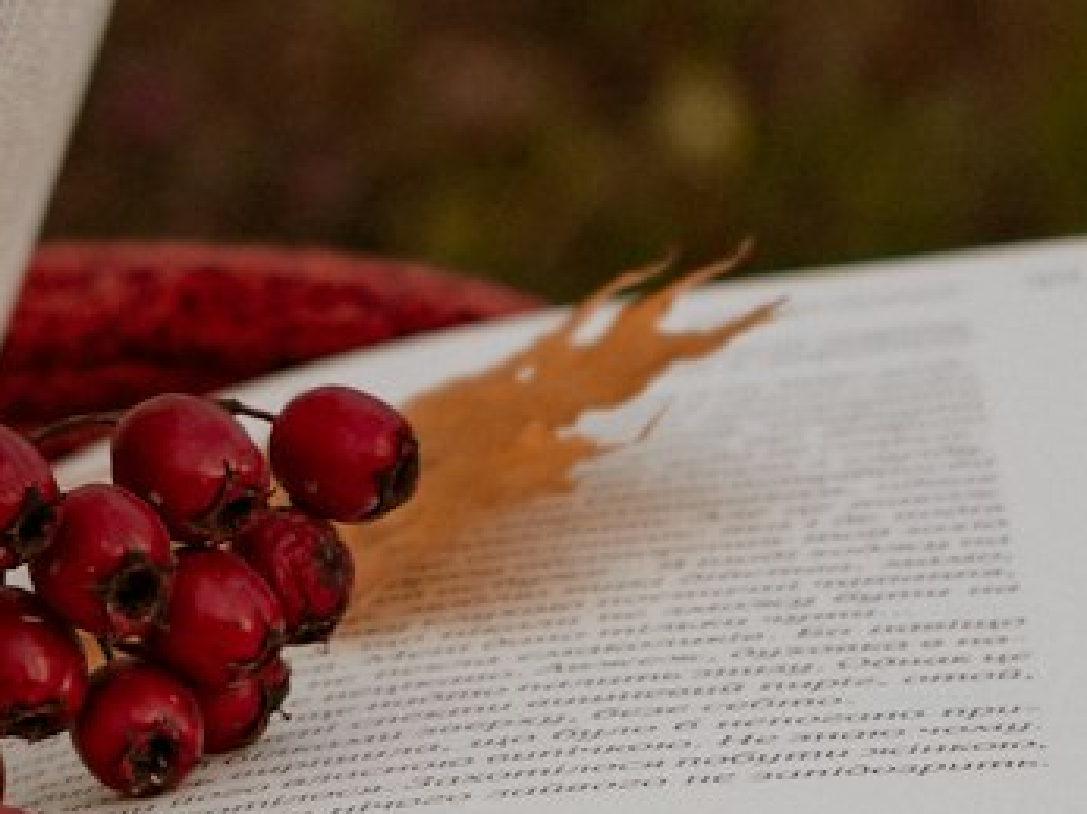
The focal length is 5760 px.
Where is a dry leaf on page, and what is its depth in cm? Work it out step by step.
Pixel: (529, 429)
Edge pixels: (359, 595), (702, 268)
Apparent span = √((702 - 359)² + (595 - 268)²) = 474 px
Real span ≈ 4.2 cm
Distance from the camera = focal length × real span / apparent span = 5760 × 4.2 / 474 = 51.0 cm
